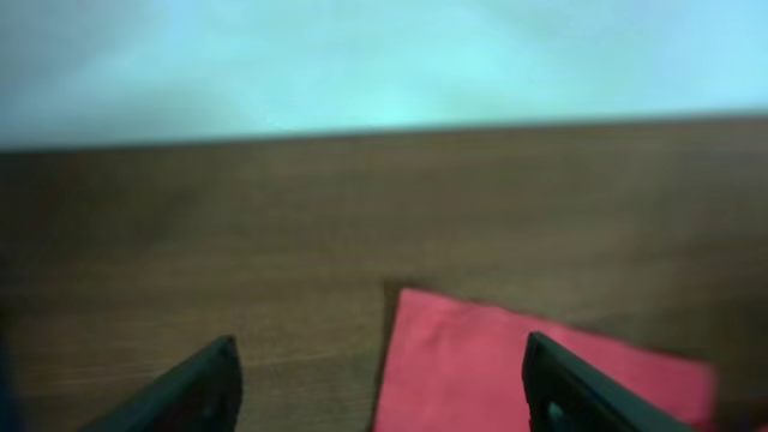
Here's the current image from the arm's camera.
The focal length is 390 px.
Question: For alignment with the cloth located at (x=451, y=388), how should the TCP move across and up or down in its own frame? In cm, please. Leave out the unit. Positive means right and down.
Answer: [4.1, 12.6]

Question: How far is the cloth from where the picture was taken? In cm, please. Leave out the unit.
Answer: 23.7

